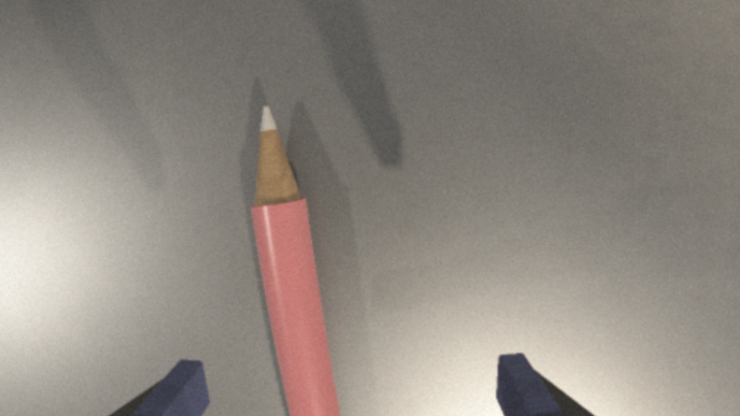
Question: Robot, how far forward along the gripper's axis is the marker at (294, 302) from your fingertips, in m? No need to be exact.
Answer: 0.03

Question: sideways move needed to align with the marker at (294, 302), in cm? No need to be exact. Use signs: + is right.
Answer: -2

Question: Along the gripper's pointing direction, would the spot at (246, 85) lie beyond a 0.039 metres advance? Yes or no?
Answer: Yes.

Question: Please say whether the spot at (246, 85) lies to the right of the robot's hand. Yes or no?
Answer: No.

